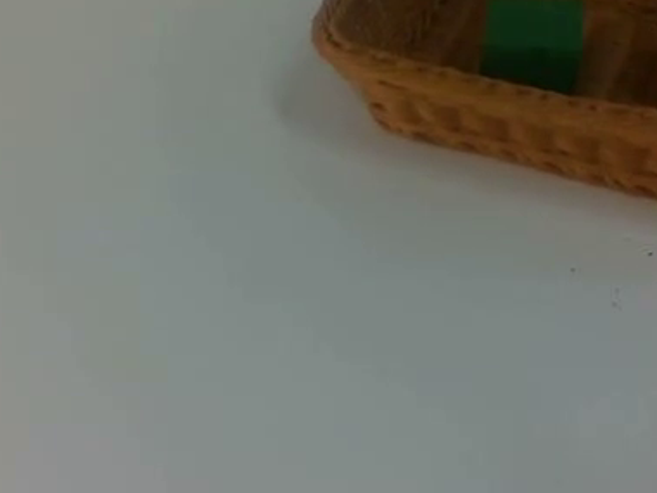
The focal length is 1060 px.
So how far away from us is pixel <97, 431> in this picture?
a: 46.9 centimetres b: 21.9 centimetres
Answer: a: 46.9 centimetres
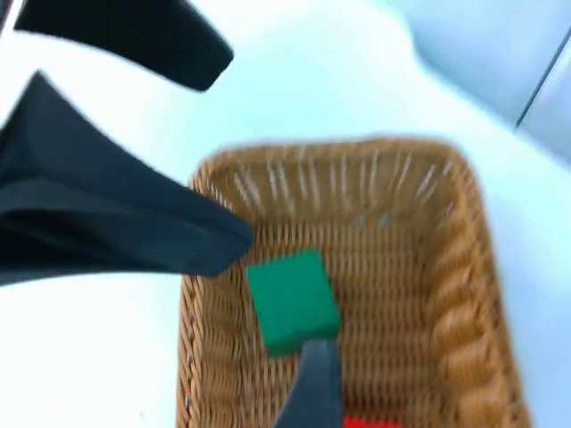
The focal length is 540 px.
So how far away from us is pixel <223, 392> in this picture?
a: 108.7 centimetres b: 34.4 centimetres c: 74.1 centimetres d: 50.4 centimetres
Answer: b: 34.4 centimetres
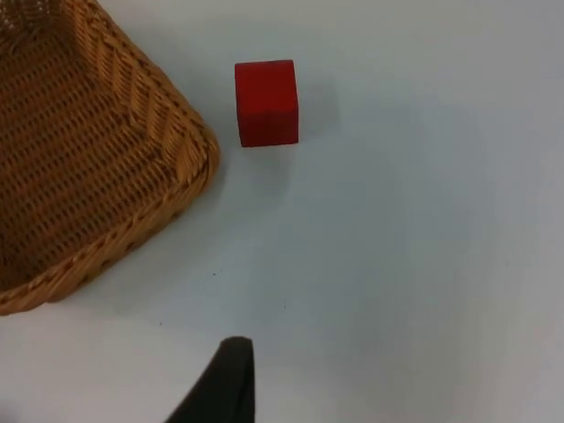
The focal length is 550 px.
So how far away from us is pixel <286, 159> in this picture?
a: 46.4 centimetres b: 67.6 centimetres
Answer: a: 46.4 centimetres
